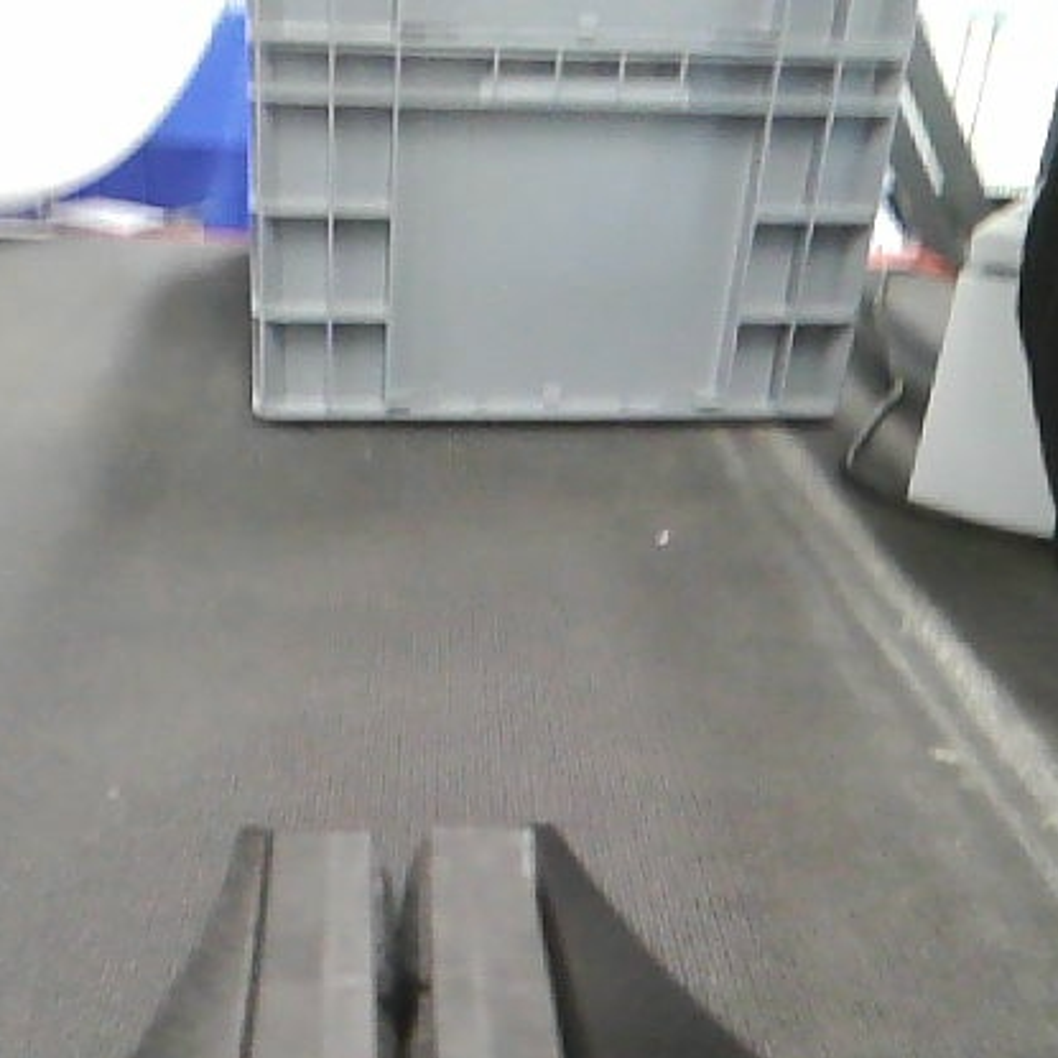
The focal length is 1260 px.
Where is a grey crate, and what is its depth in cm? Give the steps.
Location: (577, 207)
Endpoints: (256, 211), (873, 211)
Span in the image = 873 - 256 = 617 px
True span ≈ 37.4 cm
Depth = focal length × true span / span in the image = 1260 × 37.4 / 617 = 76.4 cm
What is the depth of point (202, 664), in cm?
53.6
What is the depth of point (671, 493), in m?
0.726
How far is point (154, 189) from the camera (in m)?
1.594
